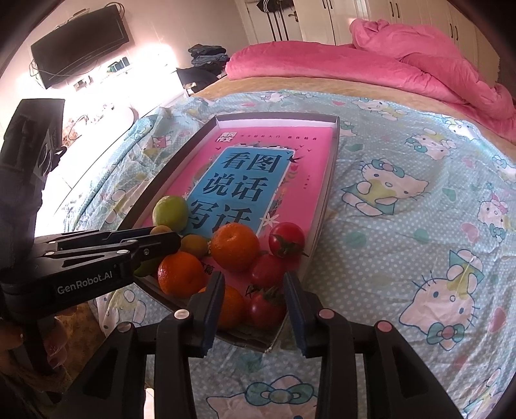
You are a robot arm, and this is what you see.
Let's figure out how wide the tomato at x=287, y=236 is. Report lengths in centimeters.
3 cm
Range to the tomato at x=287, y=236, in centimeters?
15 cm
